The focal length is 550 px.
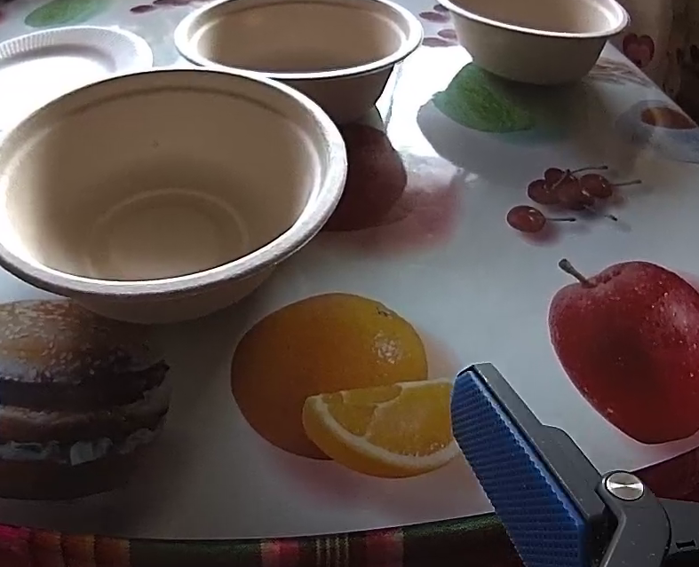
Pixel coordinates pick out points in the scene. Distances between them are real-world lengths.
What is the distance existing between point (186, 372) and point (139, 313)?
0.030m

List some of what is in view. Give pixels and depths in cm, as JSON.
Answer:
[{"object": "table", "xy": [489, 231], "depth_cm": 23.2}]

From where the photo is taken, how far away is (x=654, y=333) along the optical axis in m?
0.197

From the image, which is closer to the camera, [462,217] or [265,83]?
[265,83]

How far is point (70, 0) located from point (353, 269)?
1.416ft

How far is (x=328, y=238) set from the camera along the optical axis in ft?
0.731

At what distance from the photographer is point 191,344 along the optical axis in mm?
183

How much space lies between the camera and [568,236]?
0.763ft

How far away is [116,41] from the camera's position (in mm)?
331

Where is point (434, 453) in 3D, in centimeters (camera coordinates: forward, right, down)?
(16.3, 2.8, 5.2)

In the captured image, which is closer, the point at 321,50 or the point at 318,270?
the point at 318,270

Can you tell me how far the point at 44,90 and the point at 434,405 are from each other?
303 millimetres

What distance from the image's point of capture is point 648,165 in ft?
0.880

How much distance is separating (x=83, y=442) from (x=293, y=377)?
0.232 feet

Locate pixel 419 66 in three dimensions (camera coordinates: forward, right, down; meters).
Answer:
(0.337, 0.050, -0.138)

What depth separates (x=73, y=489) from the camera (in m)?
0.142

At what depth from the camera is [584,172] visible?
0.864 ft
